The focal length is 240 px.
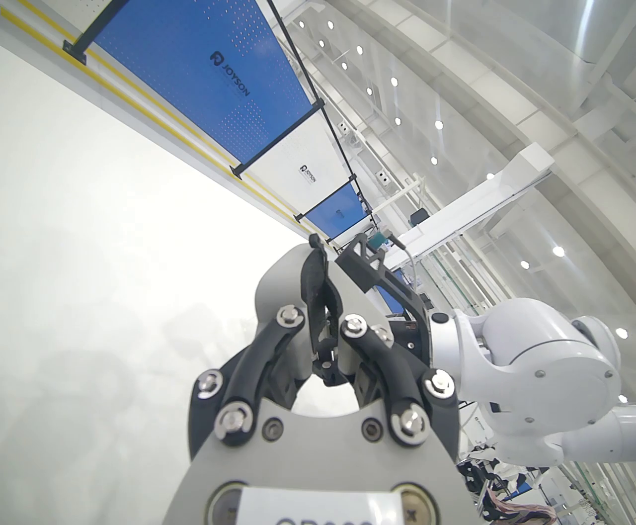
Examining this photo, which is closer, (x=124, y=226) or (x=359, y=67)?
(x=124, y=226)

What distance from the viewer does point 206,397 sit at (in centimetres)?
6.9

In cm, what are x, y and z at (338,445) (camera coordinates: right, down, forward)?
(0.3, 4.5, 5.6)

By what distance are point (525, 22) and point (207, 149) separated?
5674 mm

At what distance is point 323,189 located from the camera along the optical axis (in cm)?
340.5

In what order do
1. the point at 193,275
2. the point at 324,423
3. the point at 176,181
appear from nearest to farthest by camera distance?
1. the point at 324,423
2. the point at 193,275
3. the point at 176,181

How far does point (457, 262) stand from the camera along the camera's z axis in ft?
21.535

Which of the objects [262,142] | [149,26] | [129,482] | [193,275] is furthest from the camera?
[262,142]

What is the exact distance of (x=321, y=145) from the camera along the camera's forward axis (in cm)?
270.2

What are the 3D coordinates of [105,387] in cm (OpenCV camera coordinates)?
(-15.2, 8.6, 15.4)

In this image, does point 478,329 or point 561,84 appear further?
point 561,84

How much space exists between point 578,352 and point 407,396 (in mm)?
173

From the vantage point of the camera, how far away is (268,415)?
0.204 ft

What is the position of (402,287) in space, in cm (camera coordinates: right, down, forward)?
(6.5, 2.0, 19.7)

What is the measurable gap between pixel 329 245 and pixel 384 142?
12.416 feet

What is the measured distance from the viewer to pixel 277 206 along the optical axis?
10.424 feet

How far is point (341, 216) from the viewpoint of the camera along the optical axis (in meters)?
4.316

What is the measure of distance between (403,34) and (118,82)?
641.9 cm

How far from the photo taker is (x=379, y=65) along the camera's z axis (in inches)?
235.83

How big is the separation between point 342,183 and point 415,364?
360.6cm

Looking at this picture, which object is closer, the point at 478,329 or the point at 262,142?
the point at 478,329

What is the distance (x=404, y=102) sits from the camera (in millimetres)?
5915

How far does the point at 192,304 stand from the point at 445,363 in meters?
0.261
